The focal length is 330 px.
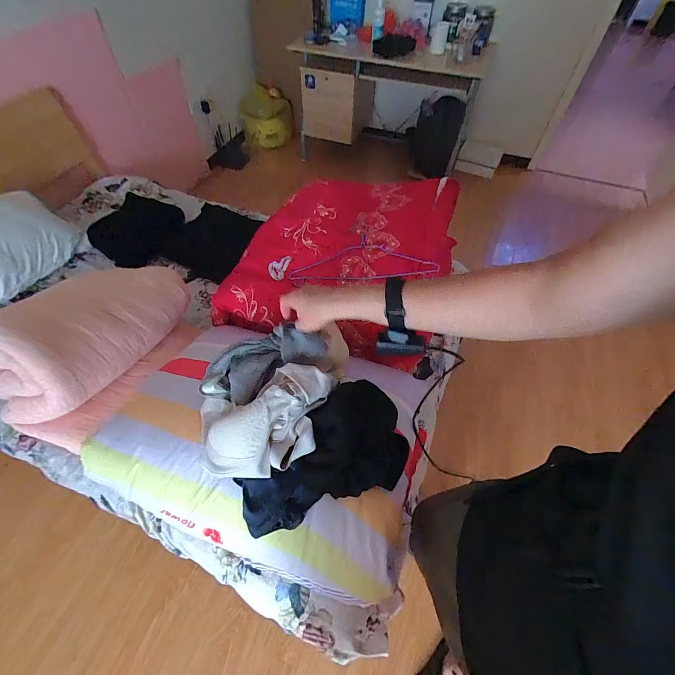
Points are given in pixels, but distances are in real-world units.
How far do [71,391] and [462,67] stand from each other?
7.942 feet

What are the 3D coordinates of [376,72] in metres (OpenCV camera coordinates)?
(0.235, -1.580, 1.979)

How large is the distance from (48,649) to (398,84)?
9.946ft

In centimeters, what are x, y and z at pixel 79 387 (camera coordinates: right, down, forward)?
(-52.9, 10.2, 68.0)

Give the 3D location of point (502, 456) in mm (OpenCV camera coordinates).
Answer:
(722, 520, 1451)

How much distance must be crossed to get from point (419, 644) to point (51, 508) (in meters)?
1.448

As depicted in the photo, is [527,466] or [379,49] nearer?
[527,466]

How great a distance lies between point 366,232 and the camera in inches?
37.66

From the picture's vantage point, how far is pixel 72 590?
1.119 metres

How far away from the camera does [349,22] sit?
79.11 inches

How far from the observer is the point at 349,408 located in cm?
61.0

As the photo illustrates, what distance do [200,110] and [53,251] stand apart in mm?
1619

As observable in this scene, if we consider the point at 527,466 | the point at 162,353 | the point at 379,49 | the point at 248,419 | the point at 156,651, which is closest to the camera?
the point at 248,419

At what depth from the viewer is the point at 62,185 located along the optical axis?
157.3 cm

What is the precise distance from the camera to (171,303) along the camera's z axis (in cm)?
88.1

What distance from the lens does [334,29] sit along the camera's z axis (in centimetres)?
204.3

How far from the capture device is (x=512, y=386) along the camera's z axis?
1.480 m

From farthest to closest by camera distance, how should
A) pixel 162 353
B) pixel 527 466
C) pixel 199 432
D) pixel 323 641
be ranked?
pixel 527 466
pixel 162 353
pixel 323 641
pixel 199 432

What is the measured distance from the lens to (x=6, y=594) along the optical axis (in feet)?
3.594

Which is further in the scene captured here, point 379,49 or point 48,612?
point 379,49

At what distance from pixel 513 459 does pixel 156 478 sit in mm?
1399

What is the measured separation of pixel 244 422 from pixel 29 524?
4.446 ft

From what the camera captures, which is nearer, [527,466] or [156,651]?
[156,651]
